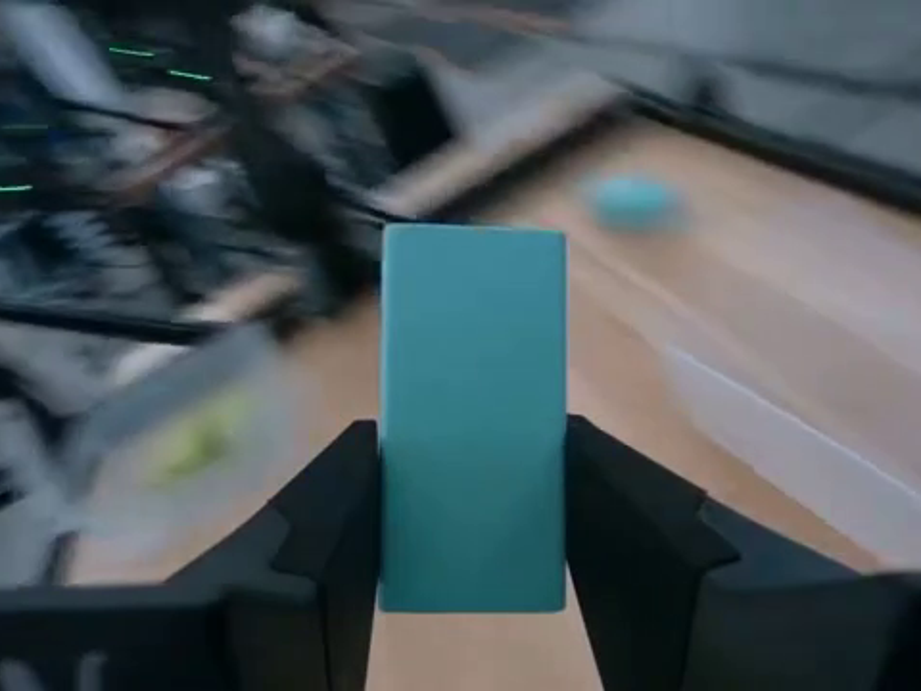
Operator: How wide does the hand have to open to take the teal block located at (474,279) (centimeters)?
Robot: 2.8
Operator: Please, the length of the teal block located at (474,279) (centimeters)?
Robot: 5.7
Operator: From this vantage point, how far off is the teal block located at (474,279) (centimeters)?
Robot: 9.3
